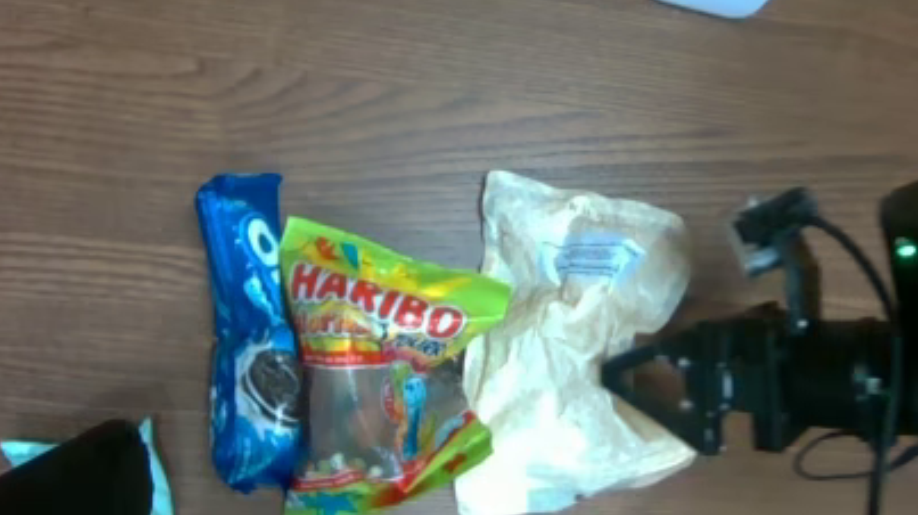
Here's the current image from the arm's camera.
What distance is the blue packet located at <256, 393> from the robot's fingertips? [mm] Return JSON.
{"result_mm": 370}

